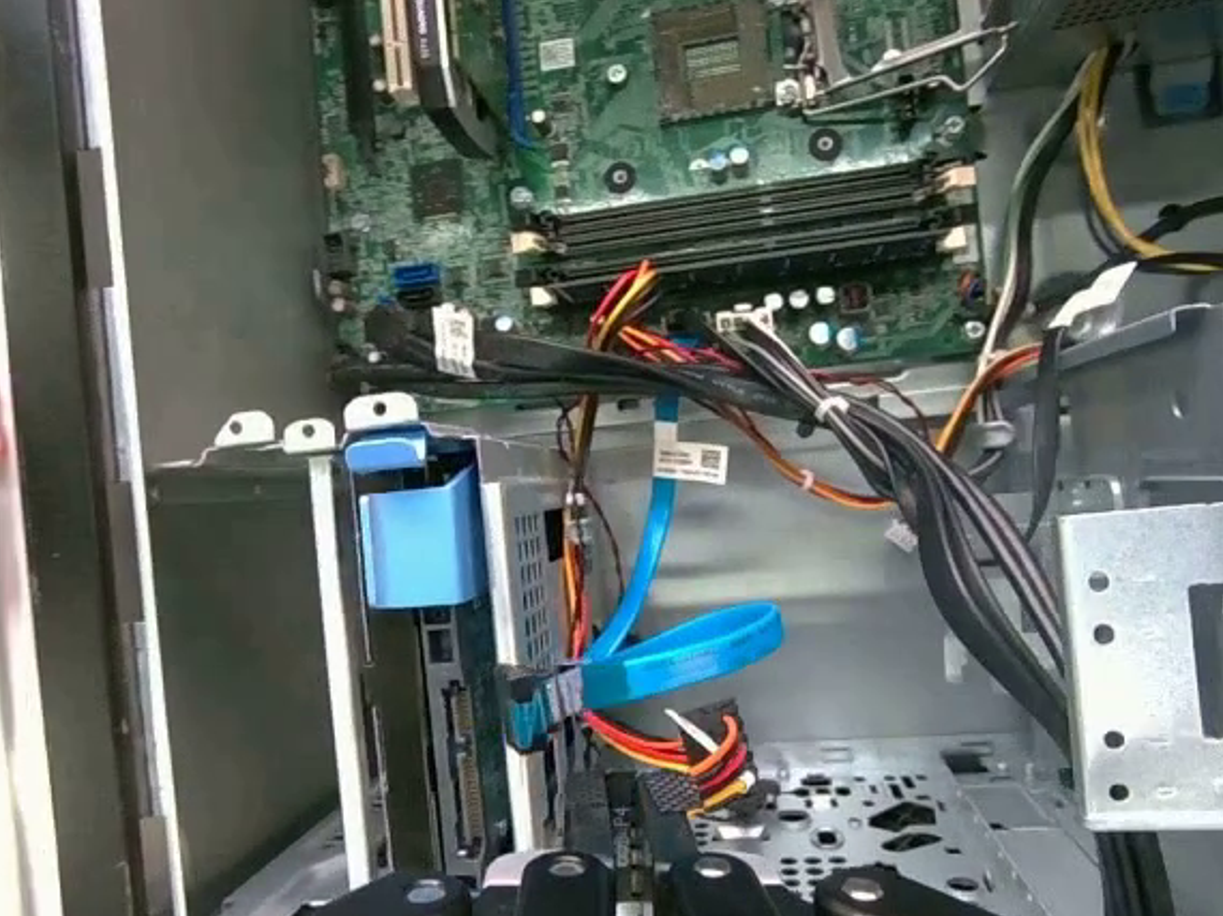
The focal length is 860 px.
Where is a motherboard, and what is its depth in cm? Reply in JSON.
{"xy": [543, 127], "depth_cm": 32.0}
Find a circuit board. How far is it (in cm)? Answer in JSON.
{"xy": [601, 26], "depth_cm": 32.1}
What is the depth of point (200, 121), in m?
0.26
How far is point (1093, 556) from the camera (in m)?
0.16
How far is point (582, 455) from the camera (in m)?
0.28
